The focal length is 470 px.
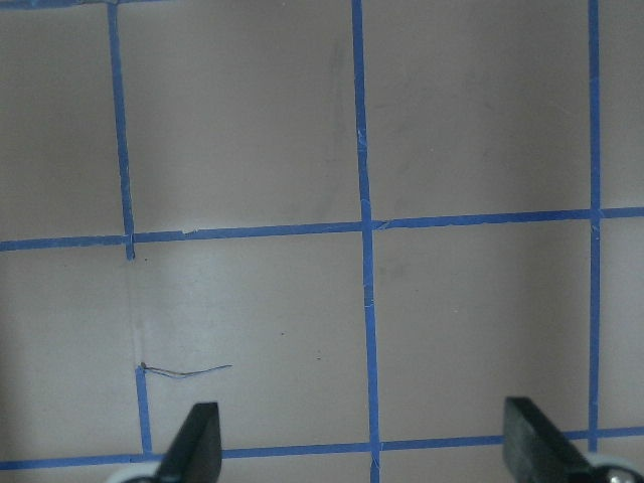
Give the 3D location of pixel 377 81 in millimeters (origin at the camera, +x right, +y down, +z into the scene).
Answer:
(54, -161, 464)

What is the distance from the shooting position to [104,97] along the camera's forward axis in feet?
1.521

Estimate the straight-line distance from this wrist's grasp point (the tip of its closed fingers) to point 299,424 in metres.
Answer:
0.373

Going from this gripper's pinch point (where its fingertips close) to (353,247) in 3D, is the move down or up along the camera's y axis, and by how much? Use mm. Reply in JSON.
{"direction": "up", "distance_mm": 54}

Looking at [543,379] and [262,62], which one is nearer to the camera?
[262,62]

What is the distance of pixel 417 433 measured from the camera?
0.507 m

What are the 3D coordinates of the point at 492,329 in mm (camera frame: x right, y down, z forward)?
(179, 92, 495)

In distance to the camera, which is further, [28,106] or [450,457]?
[450,457]

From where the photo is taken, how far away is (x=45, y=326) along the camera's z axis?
489mm

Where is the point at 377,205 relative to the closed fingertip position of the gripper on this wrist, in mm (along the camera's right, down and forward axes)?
(44, -96, 318)

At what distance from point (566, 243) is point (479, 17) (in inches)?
9.60

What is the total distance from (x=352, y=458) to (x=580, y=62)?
0.473 m

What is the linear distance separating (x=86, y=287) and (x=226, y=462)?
24.0cm

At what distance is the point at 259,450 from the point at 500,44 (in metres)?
0.489

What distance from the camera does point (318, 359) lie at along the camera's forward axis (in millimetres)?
497

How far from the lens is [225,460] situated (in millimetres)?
508

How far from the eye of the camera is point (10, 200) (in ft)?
1.560

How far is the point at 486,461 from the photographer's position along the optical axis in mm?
511

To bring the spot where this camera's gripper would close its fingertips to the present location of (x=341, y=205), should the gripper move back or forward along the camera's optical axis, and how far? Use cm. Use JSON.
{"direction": "forward", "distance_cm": 31.8}

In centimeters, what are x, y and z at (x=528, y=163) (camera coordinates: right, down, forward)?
(20.9, -8.1, 47.5)

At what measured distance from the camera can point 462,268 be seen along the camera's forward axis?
487mm

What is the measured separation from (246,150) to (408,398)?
31.3 centimetres

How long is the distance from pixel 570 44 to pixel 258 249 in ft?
1.222

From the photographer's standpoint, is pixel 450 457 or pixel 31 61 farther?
pixel 450 457

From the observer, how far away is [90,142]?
469 mm
